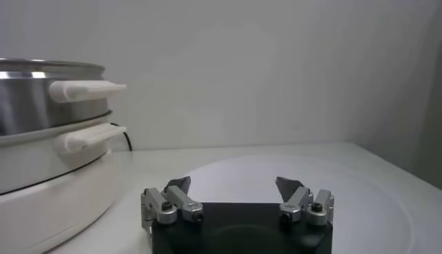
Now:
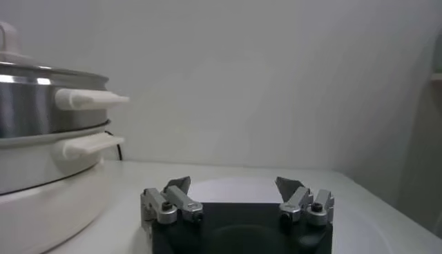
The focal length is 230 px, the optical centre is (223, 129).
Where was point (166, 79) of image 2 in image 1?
[167, 65]
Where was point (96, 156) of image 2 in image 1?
[102, 147]
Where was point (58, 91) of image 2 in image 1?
[52, 84]
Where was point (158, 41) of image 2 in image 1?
[154, 25]
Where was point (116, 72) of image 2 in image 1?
[115, 61]
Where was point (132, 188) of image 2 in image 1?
[141, 178]
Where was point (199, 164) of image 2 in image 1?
[208, 148]
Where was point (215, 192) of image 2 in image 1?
[225, 174]
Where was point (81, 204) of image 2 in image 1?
[92, 195]
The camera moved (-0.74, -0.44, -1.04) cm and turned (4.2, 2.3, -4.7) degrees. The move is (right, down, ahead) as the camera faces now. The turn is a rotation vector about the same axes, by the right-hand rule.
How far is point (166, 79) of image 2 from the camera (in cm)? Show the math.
Same point in image 1: (167, 65)
Lens distortion: small
With the camera's turn undone = (167, 65) rotated by (-4.2, -2.3, 4.7) degrees = (163, 78)
Disparity in x = 163 - 166 = -3 px, too small to triangulate
Depth ≈ 63.7 cm
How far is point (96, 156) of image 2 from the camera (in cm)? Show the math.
Same point in image 1: (102, 147)
Lens distortion: small
With the camera's turn undone = (102, 147) rotated by (-4.2, -2.3, 4.7) degrees = (87, 154)
Disparity in x = 87 - 96 = -9 px, too small to triangulate
Depth ≈ 33.1 cm
